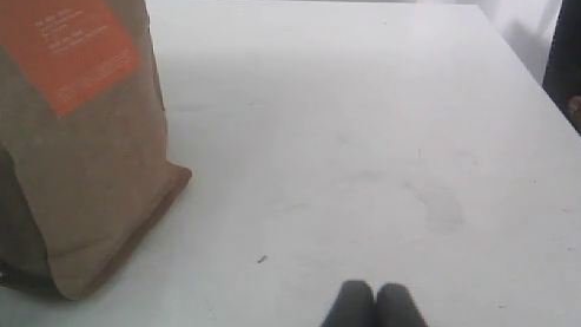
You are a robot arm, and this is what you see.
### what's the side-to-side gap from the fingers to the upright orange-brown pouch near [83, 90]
About 5.6 in left, I think.

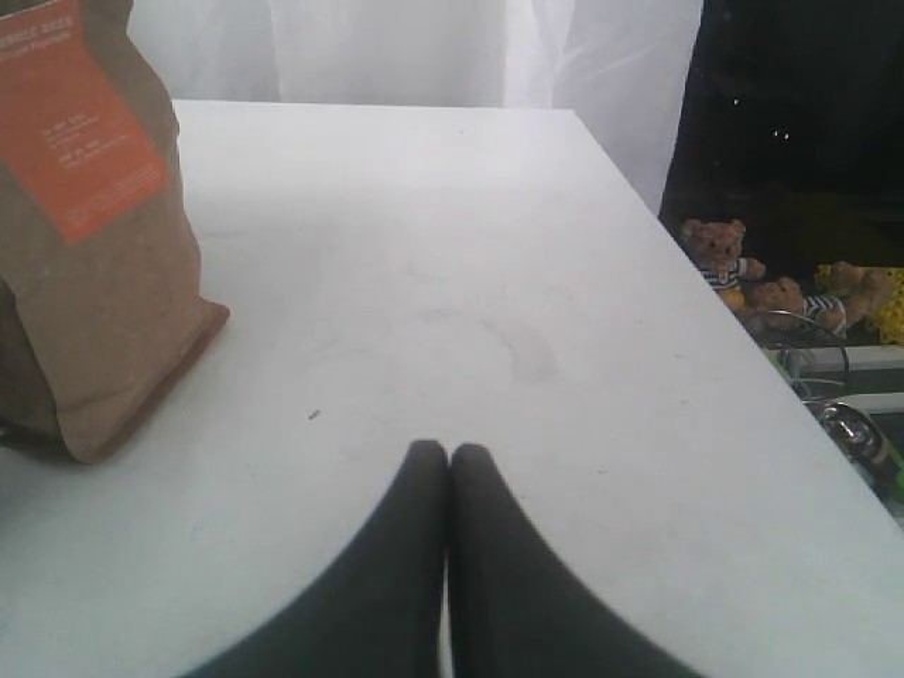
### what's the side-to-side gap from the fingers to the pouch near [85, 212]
About 5.7 in left, I think.

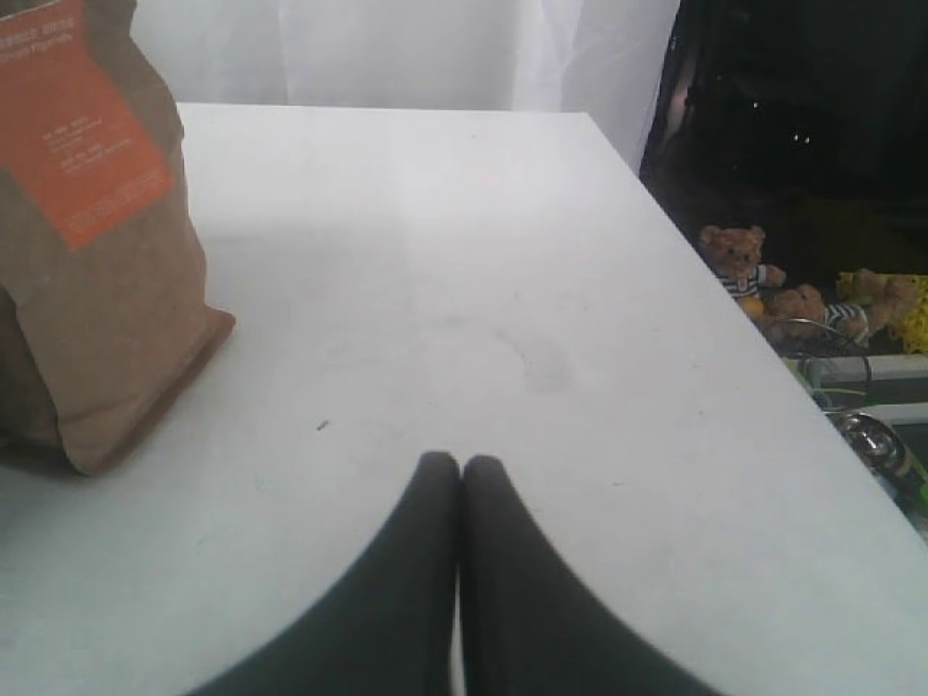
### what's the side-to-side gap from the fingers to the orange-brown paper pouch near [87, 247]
About 5.8 in left, I think.

